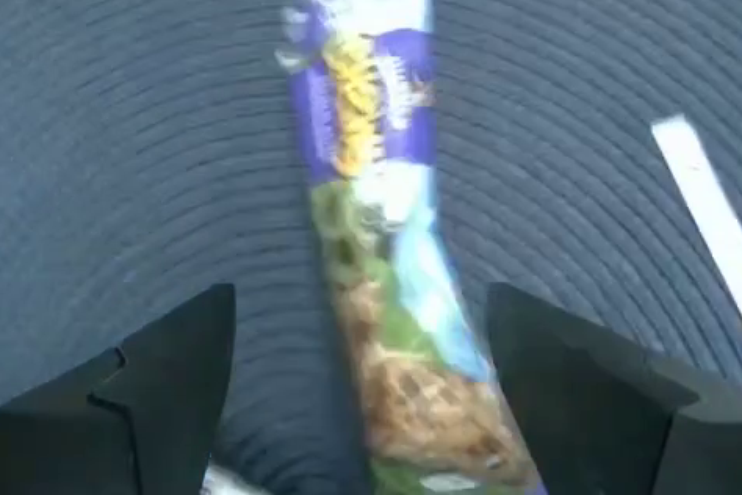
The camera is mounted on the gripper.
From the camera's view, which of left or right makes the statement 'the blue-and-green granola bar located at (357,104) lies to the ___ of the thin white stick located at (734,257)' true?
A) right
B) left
B)
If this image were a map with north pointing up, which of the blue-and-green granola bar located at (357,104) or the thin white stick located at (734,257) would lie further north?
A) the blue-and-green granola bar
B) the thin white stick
A)
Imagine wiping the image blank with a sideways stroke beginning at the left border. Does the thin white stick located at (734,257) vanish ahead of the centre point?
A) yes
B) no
B)
